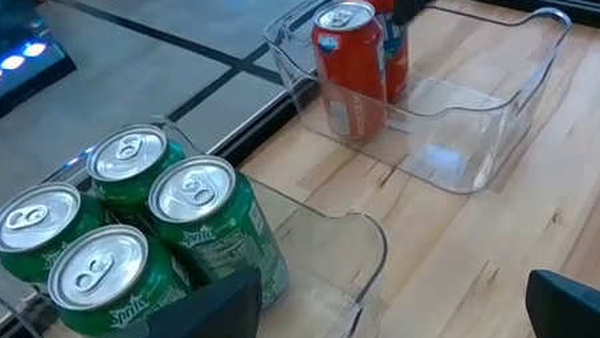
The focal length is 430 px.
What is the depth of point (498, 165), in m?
0.422
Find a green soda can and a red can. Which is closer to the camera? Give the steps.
Green soda can: pixel (49, 214), depth: about 26.2 cm
Red can: pixel (346, 28), depth: about 36.2 cm
Comparison: 26.2 < 36.2
Closer to the camera: green soda can
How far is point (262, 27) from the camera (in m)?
2.413
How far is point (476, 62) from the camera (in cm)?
52.8
